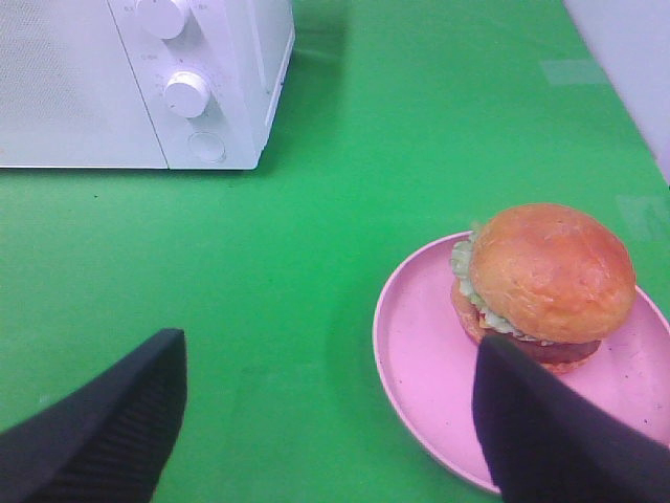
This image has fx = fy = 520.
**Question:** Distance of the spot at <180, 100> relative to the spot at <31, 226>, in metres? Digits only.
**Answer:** 0.201

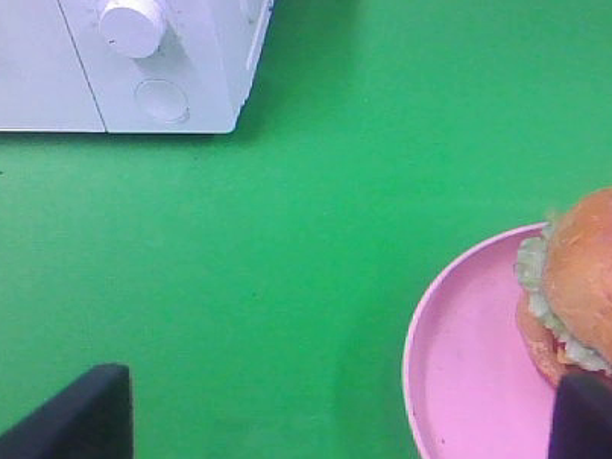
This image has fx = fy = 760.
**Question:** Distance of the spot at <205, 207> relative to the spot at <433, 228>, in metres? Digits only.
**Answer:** 0.150

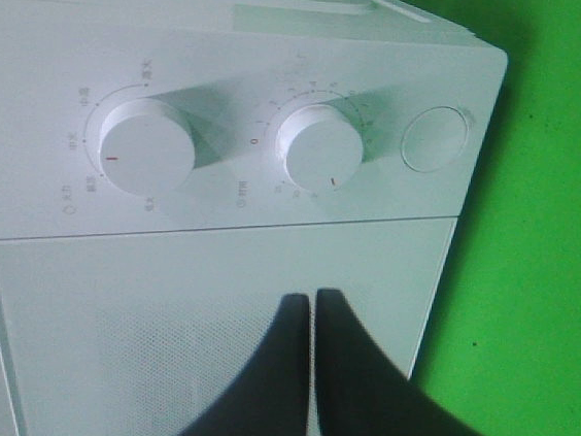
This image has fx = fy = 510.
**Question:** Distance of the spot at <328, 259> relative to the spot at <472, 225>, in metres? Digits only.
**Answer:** 0.086

